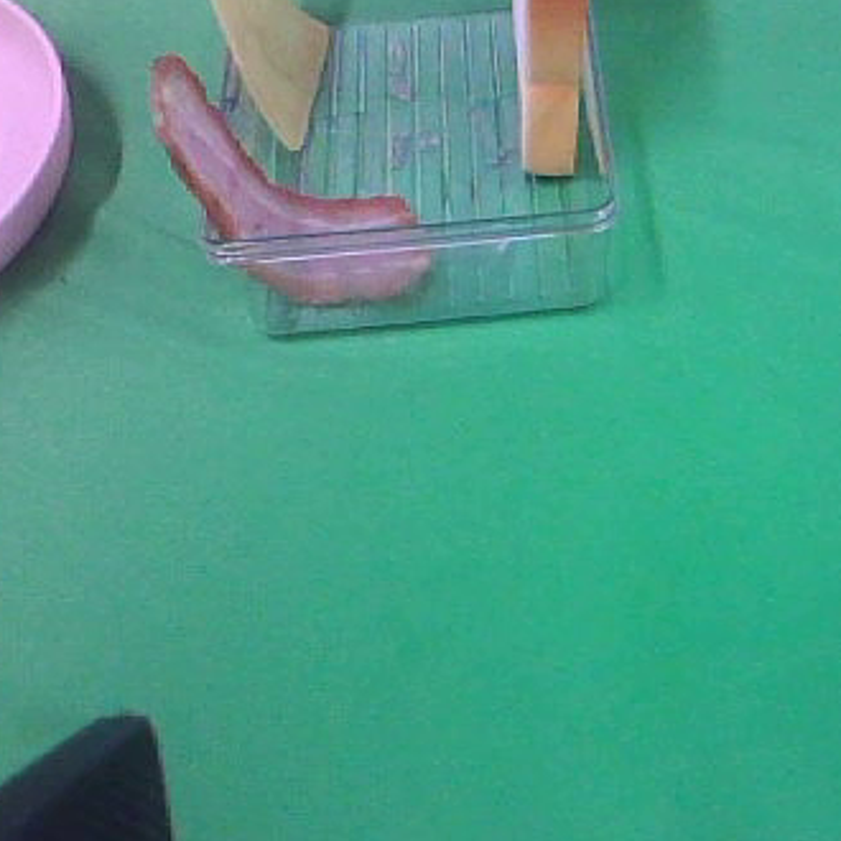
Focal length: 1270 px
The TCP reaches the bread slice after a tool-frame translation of two centimetres left, six centimetres up and thirty-five centimetres forward.
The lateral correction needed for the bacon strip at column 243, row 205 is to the left.
